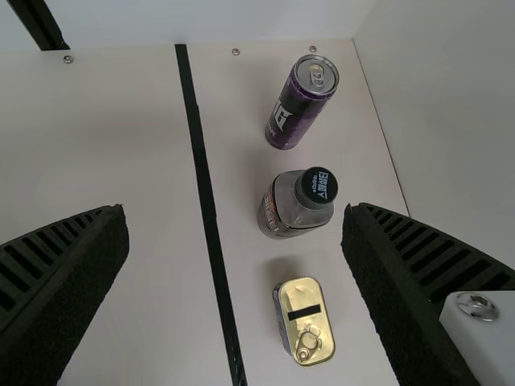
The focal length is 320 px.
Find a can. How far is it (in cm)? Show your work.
Location: (299, 107)
Endpoints: (281, 93), (320, 112)
Size in pixels = sqrt((320 - 281)^2 + (112 - 93)^2) = 43 px
Real size ≈ 5.3 cm
Distance = focal length * real size / size in pixels = 320 * 5.3 / 43 = 39.4 cm
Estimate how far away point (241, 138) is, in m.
0.48
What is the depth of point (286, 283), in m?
0.39
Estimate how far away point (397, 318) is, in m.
0.07
